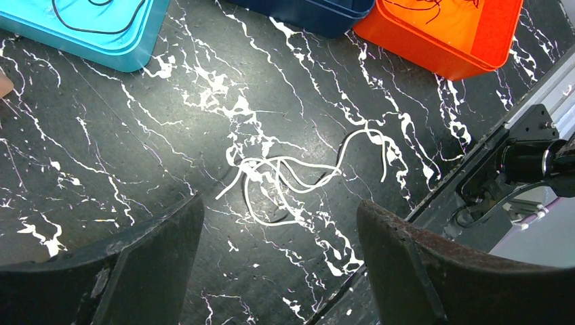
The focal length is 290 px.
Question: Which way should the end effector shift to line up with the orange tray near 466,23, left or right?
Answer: The orange tray near 466,23? right.

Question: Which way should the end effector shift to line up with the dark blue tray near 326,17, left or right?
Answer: The dark blue tray near 326,17? right.

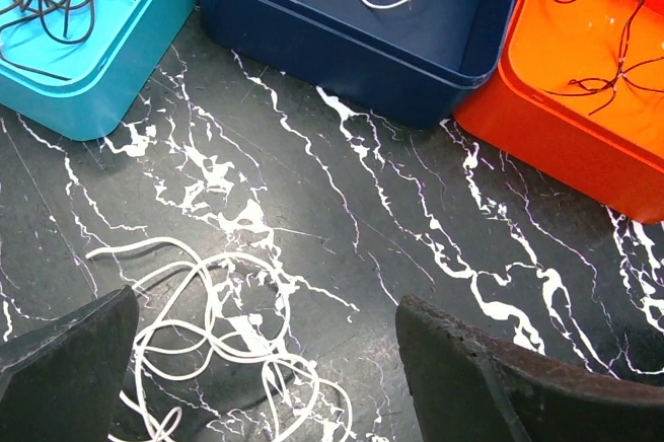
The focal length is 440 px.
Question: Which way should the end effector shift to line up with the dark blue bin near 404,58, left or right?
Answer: The dark blue bin? right.

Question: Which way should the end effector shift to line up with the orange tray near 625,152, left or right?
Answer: The orange tray? right.

